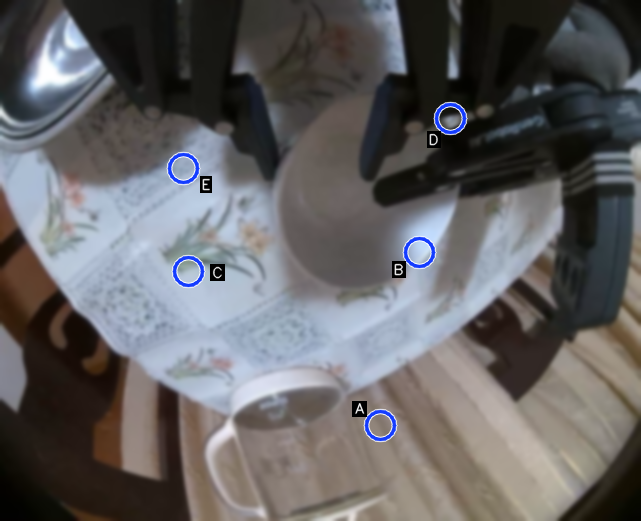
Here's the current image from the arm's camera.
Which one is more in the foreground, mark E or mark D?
mark E
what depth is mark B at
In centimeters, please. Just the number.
15.1
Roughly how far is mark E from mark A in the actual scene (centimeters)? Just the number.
61.2
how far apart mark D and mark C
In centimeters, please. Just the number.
24.2
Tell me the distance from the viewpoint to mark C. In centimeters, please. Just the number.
16.0
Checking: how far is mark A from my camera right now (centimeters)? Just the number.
44.1
